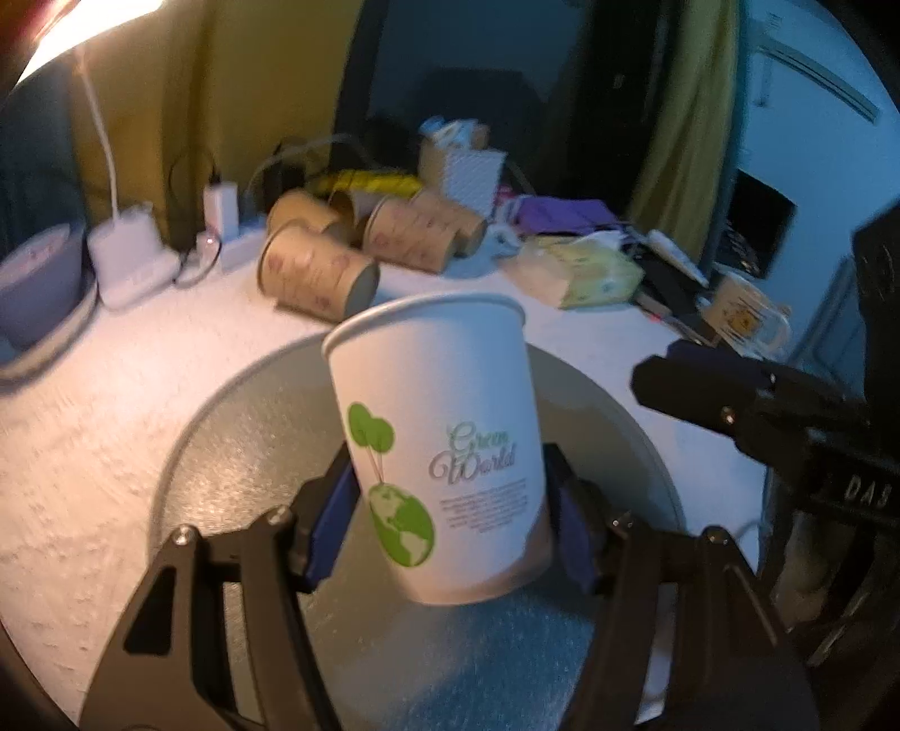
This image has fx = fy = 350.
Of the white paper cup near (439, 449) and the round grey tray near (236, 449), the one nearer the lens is the white paper cup.
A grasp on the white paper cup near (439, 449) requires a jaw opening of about 0.055 m.
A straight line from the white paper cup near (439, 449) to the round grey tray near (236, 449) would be 0.143 m long.
